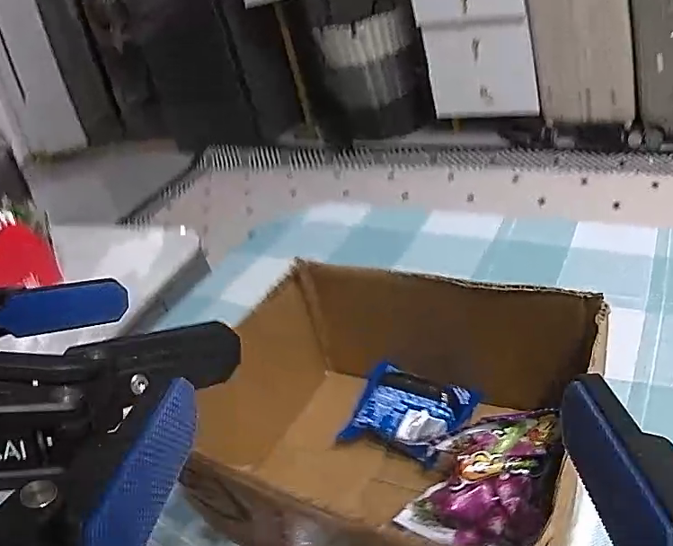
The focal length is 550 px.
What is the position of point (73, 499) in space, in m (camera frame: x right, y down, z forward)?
(-0.042, 0.036, 0.075)

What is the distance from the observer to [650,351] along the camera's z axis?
33.0 cm

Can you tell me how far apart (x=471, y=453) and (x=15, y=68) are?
344.7cm

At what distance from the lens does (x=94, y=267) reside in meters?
0.868

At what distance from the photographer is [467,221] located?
1.768 feet

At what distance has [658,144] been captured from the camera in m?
1.402

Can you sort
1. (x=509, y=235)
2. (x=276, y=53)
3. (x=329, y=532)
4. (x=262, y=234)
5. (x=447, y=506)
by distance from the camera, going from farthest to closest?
(x=276, y=53)
(x=262, y=234)
(x=509, y=235)
(x=447, y=506)
(x=329, y=532)

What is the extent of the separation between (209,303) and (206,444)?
24.6cm

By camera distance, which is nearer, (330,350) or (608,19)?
(330,350)

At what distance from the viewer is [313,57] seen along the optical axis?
1946mm

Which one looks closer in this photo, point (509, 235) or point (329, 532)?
point (329, 532)

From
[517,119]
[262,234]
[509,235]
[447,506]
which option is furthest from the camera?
[517,119]

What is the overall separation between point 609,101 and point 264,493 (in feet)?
5.215

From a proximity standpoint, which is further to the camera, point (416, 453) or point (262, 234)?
point (262, 234)

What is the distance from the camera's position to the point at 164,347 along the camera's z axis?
159 mm

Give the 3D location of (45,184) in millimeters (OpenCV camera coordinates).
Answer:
(-1633, -467, 2742)

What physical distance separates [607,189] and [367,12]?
1.107m

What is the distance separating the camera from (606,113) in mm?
1458

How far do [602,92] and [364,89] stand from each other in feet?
2.619

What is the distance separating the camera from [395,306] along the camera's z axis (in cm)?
32.4

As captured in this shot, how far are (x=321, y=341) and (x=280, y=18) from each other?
1778mm

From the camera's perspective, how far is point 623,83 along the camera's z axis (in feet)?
4.495

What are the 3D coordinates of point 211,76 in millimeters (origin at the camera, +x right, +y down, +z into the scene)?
(-509, -776, 2069)
